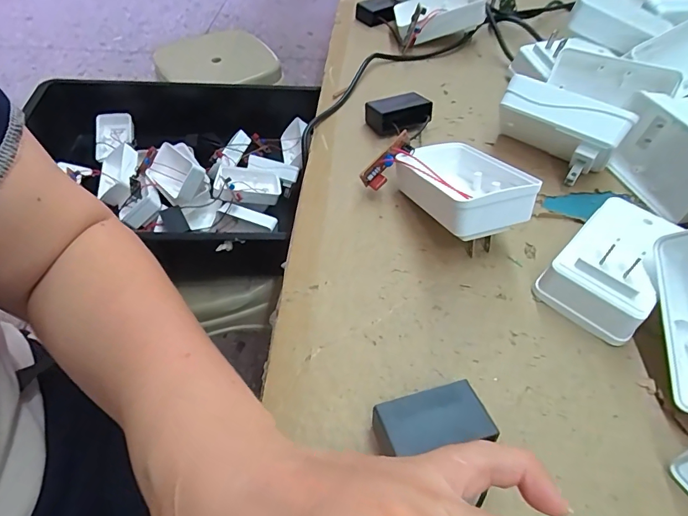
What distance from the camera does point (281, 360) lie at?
22.7cm

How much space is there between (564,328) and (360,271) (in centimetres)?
12.1

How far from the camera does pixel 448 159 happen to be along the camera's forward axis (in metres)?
0.316

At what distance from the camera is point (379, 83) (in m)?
0.408

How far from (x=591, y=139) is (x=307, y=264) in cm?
21.0

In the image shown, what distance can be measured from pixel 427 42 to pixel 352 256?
306 millimetres

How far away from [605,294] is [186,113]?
0.841m

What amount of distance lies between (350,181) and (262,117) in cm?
54.8

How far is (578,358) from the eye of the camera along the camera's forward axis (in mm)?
235

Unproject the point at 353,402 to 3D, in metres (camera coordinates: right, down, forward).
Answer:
(0.005, 0.072, 0.213)

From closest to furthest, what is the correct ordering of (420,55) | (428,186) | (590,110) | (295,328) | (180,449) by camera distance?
(180,449), (295,328), (428,186), (590,110), (420,55)

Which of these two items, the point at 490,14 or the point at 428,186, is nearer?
the point at 428,186

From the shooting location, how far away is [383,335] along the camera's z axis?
239mm

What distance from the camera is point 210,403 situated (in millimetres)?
167

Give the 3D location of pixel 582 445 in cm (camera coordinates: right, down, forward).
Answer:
(11.2, 8.9, 20.5)

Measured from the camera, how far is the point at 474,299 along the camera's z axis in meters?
0.256

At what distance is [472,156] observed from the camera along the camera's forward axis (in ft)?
0.990

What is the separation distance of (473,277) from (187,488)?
0.195m

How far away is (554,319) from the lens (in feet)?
0.818

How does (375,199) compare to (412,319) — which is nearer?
(412,319)

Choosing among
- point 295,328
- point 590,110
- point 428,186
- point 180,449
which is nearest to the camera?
point 180,449

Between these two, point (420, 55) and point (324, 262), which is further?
point (420, 55)

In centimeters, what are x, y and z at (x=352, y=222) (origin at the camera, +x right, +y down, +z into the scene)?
(0.6, -2.5, 29.4)
